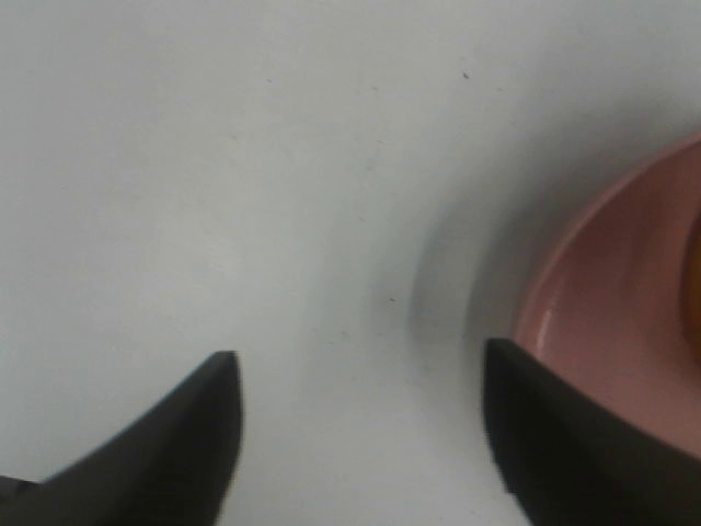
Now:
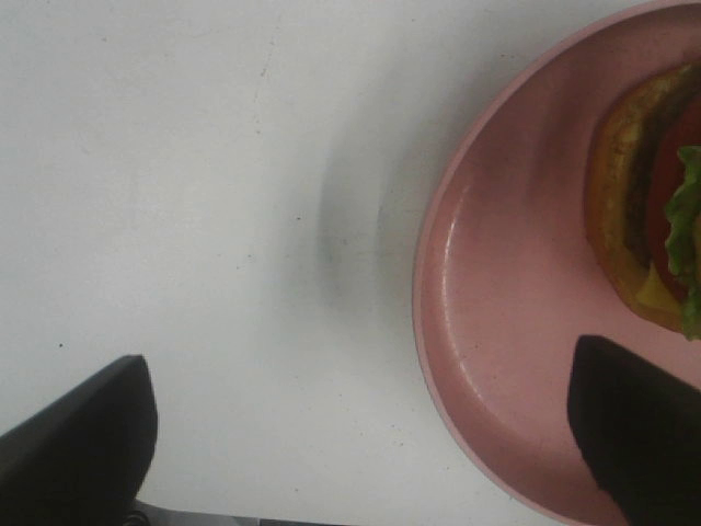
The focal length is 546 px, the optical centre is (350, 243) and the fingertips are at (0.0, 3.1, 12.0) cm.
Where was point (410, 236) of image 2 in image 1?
[502, 322]
